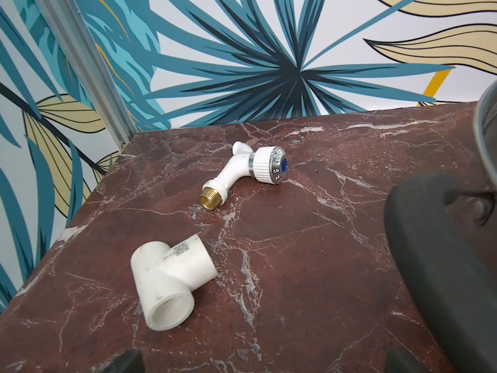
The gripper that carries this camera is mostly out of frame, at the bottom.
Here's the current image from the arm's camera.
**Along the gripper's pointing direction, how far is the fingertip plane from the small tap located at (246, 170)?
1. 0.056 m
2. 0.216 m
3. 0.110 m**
2

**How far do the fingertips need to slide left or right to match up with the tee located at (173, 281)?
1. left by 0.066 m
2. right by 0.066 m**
1

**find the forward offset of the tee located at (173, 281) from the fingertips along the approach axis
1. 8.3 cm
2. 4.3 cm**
1

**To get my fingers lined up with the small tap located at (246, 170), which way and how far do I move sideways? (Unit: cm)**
Left by 1.9 cm

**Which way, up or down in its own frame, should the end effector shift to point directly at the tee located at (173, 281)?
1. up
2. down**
2

